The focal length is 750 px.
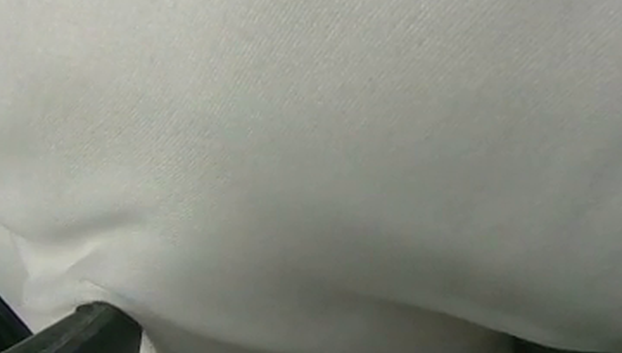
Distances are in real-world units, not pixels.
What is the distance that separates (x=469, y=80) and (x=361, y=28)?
0.53 inches

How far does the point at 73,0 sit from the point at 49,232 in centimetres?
4.8

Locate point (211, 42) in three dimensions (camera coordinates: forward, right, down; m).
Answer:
(0.095, -0.012, -0.017)

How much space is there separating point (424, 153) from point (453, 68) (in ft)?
0.04

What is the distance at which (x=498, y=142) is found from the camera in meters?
0.09

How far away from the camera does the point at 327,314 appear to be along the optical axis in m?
0.12

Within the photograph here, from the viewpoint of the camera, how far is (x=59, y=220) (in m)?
0.13

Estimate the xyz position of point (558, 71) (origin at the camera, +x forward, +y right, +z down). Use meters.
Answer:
(0.078, 0.026, -0.011)

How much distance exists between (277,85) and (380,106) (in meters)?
0.01

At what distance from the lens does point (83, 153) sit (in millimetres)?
116

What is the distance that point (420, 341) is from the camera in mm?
121

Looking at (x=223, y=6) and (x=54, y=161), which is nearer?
(x=223, y=6)

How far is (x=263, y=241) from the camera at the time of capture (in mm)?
107

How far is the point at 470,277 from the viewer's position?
0.10m

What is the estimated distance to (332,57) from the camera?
89 millimetres

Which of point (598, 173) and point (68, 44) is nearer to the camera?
point (598, 173)

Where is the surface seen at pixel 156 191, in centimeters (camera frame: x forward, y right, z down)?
(11.2, -2.3, 0.2)

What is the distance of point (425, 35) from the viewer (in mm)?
83

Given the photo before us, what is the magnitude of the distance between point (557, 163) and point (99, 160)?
0.222 ft

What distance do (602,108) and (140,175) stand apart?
6.5 cm
